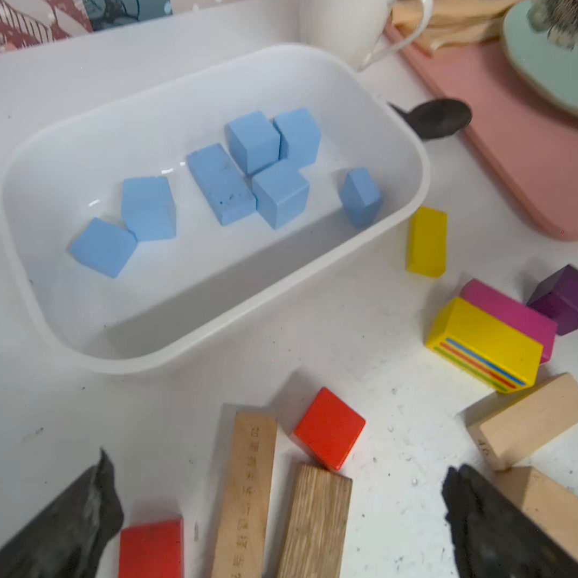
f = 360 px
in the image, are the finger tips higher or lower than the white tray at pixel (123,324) Lower
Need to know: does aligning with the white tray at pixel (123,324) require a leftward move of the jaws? Yes
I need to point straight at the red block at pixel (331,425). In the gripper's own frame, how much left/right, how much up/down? Right 0.029 m / down 0.067 m
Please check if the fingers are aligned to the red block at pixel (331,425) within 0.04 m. No
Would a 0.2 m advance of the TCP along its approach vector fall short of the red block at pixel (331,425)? No
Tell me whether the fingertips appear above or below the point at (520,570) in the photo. Above
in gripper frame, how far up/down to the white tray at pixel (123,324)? Down 0.046 m
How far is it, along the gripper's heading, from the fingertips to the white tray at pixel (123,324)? Around 0.137 m
